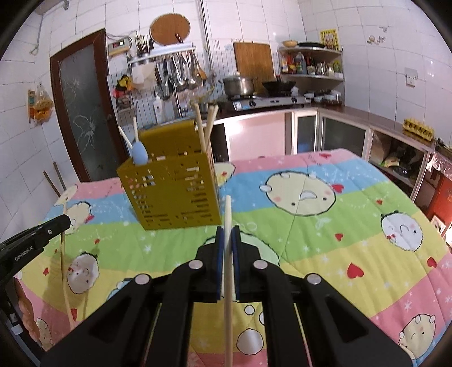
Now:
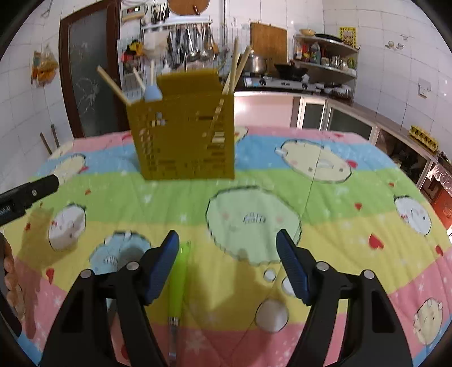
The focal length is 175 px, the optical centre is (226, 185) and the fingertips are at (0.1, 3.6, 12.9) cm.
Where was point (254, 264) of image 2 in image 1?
[236, 301]
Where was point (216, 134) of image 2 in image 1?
[198, 190]
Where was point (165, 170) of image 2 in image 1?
[160, 222]
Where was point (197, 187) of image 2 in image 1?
[188, 236]
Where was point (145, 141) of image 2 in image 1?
[138, 199]
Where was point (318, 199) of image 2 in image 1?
[298, 236]
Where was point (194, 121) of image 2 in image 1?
[177, 180]
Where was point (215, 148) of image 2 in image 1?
[199, 201]
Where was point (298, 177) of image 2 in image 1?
[280, 215]
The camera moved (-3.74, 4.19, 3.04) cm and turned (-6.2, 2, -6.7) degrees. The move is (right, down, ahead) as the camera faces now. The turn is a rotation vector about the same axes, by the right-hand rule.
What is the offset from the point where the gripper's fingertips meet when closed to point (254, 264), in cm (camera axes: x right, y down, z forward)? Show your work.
In image 1: (236, 301)
Lens distortion: too large to triangulate
Depth by eye: about 15.8 cm
Right of the camera: about 2.7 cm
Down from the camera: about 7.8 cm
From the fingertips = (right, down, depth) - fingertips = (2.7, 7.8, 15.8) - (0.1, 3.6, 12.9) = (2.6, 4.2, 2.9) cm
Is that point where the fingertips would close? no
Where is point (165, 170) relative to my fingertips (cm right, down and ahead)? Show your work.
In image 1: (160, 222)
Lens distortion: too large to triangulate
Depth by eye: about 25.9 cm
Right of the camera: about -9.6 cm
Down from the camera: about -2.2 cm
From the fingertips = (right, down, depth) - fingertips = (-9.6, -2.2, 25.9) - (0.1, 3.6, 12.9) = (-9.7, -5.8, 13.0) cm
Is that point where the fingertips would close? no
